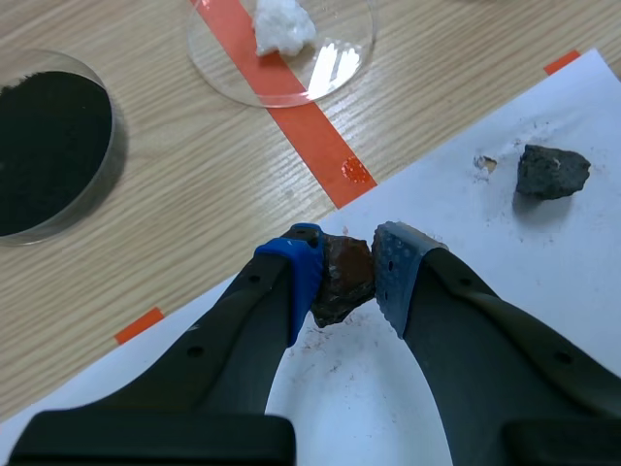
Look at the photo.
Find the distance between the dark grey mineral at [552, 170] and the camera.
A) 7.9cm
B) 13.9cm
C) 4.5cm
B)
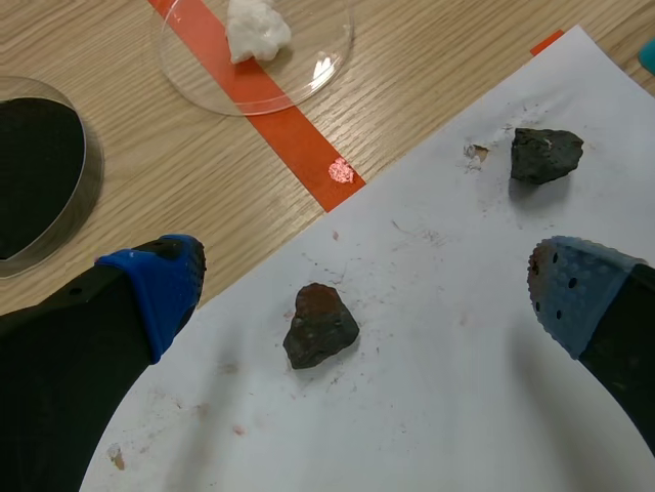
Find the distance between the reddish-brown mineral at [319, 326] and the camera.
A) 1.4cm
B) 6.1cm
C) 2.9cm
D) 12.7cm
D)
